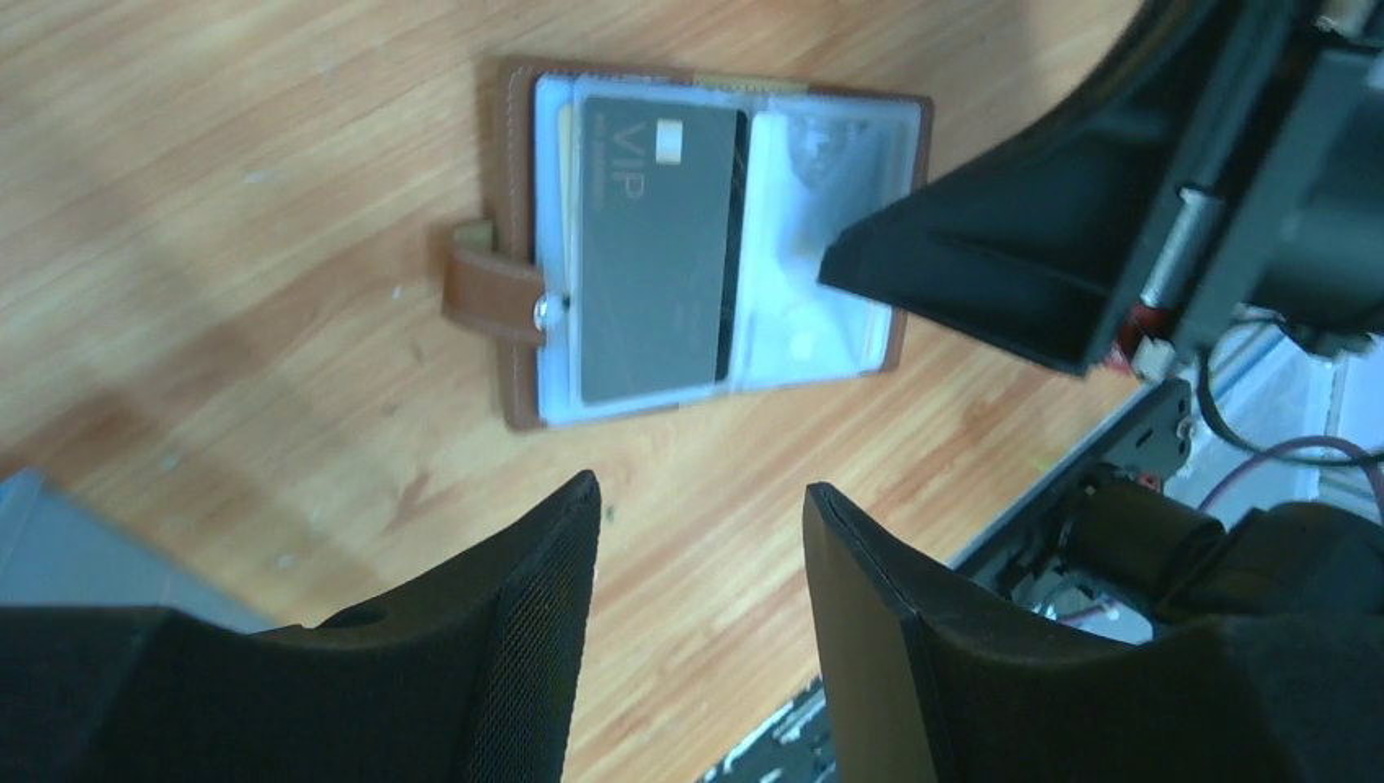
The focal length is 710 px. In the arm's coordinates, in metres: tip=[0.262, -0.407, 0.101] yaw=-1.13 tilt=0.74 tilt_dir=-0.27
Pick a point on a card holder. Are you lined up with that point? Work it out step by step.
Card holder: pixel (684, 180)
Going straight down, the gripper lands at: (578, 388)
Error right in the image ≈ 0.034 m
Error up in the image ≈ 0.059 m
Image right, in the arm's axes = (cos(yaw), sin(yaw)) = (cos(-1.13), sin(-1.13)) = (0.427, -0.904)
Image up, in the arm's axes = (-sin(yaw), cos(yaw)) = (0.904, 0.427)
Move = error right × image right + error up × image up = 0.034 × (0.427, -0.904) + 0.059 × (0.904, 0.427) = (0.068, -0.006) m
Goal = tip + move = (0.262, -0.407) + (0.068, -0.006) = (0.330, -0.413) m
Length of the move = √(0.068² + (-0.006)²) = 0.068 m
Lined up (within 0.02 m)? 0.068 ≥ 0.02, so no
